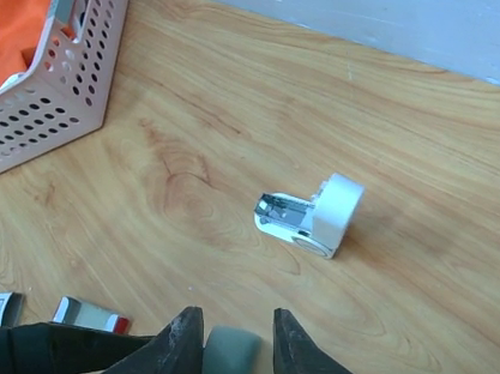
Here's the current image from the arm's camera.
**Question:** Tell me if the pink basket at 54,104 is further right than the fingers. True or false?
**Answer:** False

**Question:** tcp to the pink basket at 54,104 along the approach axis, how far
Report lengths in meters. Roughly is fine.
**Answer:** Estimated 0.29 m.

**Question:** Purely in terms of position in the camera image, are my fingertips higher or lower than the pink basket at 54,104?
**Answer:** In the camera image, the fingertips appear lower than the pink basket at 54,104.

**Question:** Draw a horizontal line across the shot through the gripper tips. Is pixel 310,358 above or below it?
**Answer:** In the shot, pixel 310,358 is below the gripper tips.

